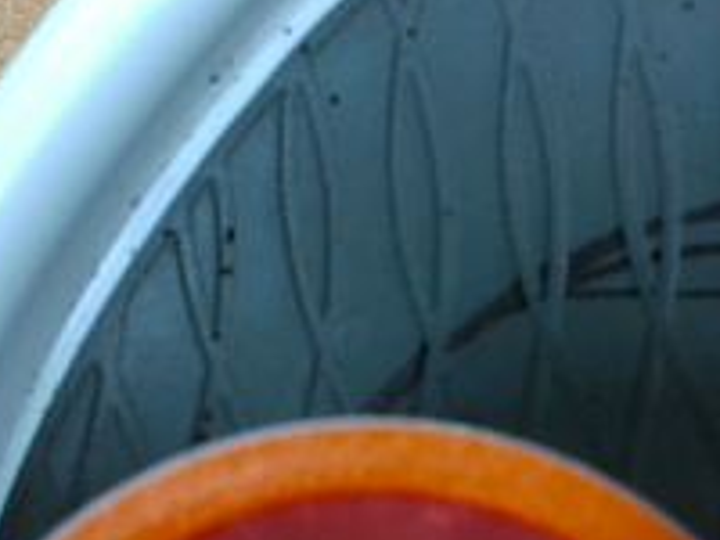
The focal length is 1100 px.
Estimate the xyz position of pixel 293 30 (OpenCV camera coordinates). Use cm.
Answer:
(-0.6, -2.1, 9.8)

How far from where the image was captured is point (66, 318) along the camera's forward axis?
0.10 metres

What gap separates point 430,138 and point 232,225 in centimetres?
2.0

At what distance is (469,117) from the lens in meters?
0.10

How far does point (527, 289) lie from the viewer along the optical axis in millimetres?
97

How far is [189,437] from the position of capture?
0.334 ft

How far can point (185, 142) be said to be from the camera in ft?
0.32

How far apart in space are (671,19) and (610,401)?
3.4 centimetres

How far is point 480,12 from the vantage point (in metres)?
0.10

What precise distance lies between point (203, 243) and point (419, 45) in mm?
26

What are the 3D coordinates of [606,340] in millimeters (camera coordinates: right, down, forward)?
(22, 6, 97)

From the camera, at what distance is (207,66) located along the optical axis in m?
0.10

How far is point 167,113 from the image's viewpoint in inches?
3.79

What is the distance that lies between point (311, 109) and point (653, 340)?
0.04m

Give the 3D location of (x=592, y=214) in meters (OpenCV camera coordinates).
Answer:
(0.021, -0.005, 0.096)

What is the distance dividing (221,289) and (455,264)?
21 millimetres

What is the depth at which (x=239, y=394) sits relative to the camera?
0.331 feet
